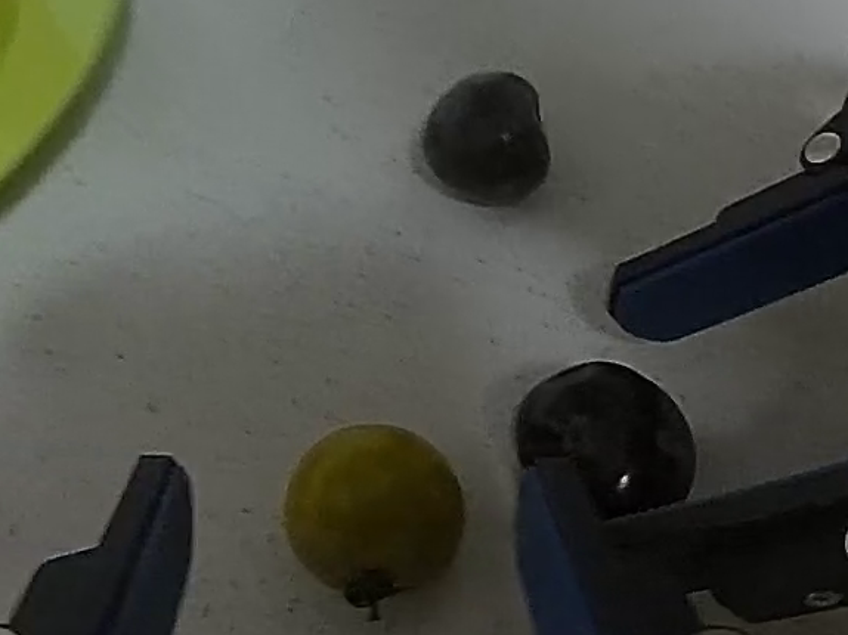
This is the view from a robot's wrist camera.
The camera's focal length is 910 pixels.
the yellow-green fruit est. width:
0.029 meters.
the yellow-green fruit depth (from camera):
0.130 meters.
